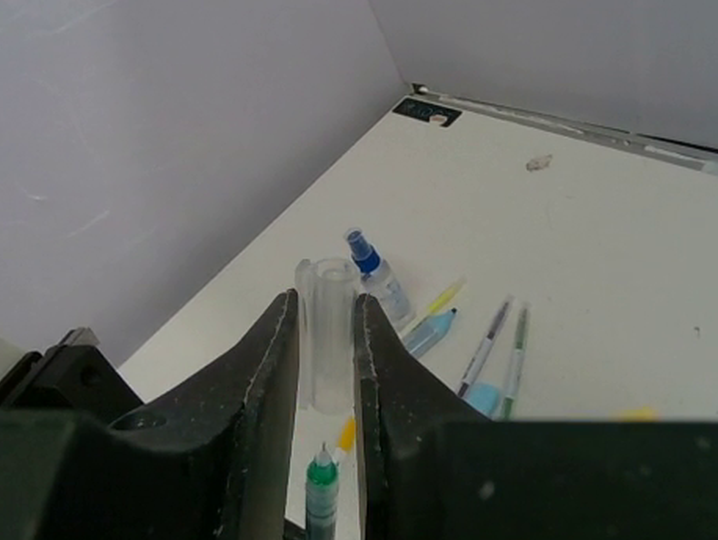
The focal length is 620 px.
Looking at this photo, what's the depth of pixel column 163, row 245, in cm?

78.3 centimeters

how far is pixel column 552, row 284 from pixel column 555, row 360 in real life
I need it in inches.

3.2 inches

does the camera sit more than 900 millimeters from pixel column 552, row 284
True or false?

false

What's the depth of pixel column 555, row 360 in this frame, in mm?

536 millimeters

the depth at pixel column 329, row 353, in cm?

14.8 centimeters

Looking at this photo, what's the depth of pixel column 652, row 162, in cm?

63.3 centimeters

